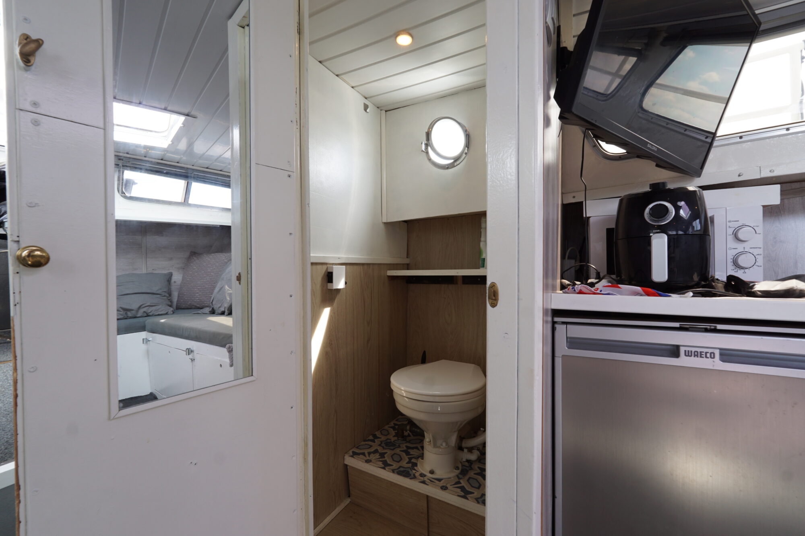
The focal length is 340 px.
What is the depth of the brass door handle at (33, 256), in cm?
51.3
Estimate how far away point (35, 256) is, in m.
0.495
